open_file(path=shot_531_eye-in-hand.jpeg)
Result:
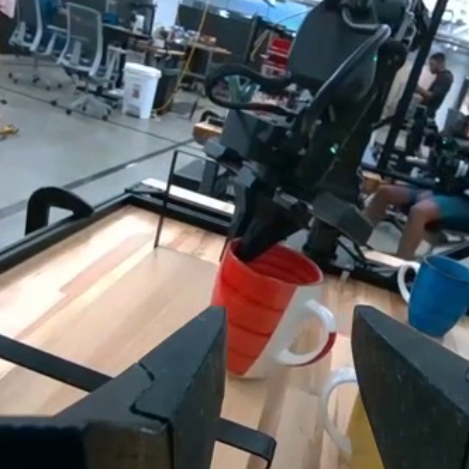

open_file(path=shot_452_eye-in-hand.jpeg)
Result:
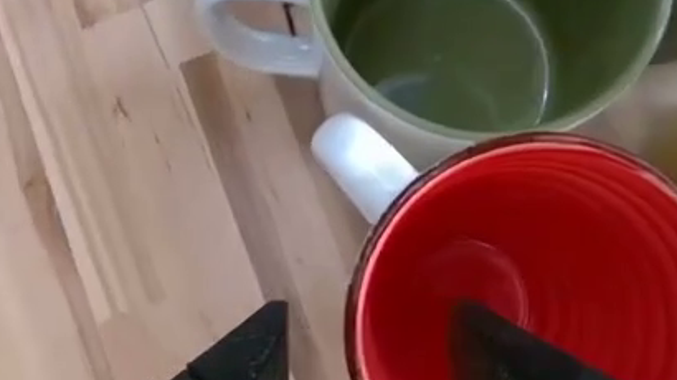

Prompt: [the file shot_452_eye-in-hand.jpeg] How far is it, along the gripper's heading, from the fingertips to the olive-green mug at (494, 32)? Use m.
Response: 0.136 metres from the fingertips.

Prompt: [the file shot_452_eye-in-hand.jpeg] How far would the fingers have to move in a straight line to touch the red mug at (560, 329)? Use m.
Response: About 0.085 metres.

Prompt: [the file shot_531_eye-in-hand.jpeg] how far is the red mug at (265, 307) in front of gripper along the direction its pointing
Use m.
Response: Roughly 0.234 metres ahead of the tips.

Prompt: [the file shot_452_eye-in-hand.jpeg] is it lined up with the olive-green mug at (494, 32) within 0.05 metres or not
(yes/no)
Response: No.

